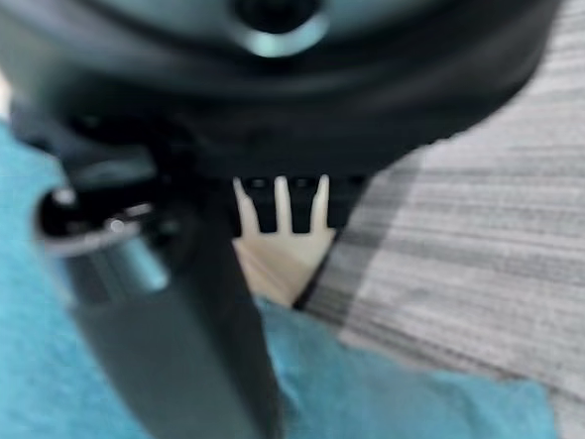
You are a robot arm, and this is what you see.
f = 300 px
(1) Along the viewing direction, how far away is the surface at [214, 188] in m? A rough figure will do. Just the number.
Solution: 0.08
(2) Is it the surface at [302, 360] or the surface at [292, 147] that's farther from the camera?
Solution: surface at [302, 360]
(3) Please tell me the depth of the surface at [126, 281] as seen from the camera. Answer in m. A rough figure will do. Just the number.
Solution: 0.06
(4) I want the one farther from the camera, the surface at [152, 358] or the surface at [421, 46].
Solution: surface at [152, 358]
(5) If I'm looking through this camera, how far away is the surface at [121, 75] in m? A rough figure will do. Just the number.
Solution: 0.05
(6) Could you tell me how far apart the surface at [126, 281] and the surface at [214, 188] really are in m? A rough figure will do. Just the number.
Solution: 0.03
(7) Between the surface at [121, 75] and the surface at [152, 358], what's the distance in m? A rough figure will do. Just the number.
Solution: 0.06
